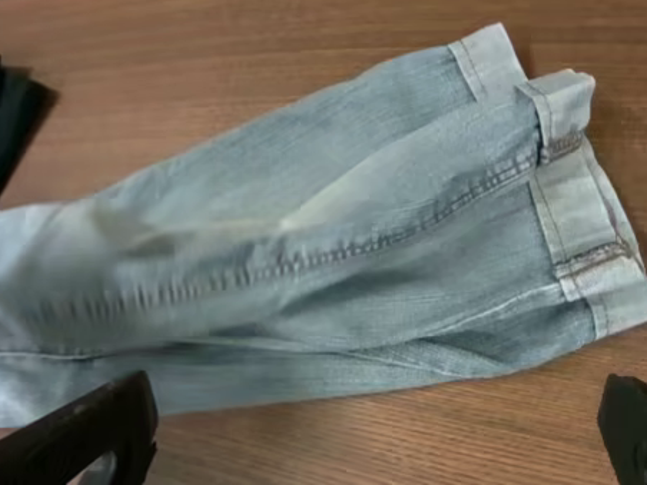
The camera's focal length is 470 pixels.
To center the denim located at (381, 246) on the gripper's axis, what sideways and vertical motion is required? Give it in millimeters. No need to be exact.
left: 5 mm, down: 46 mm
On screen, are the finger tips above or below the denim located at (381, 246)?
below
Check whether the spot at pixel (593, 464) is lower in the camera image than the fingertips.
yes
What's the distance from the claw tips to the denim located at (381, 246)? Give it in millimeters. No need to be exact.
~164 mm
